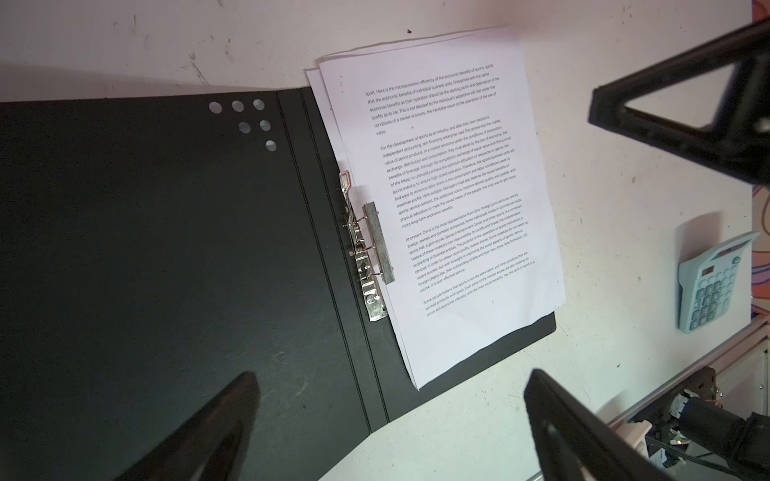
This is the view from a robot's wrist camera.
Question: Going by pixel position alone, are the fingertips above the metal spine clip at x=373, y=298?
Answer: No.

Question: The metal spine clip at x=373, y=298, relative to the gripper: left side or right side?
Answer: Left, as far as I can tell.

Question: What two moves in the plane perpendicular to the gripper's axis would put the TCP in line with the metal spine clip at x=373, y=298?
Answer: It's 10 millimetres left and 77 millimetres down in the gripper's frame.

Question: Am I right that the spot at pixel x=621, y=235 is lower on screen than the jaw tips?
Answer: No.

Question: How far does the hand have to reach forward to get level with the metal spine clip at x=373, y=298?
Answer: It's 145 millimetres.

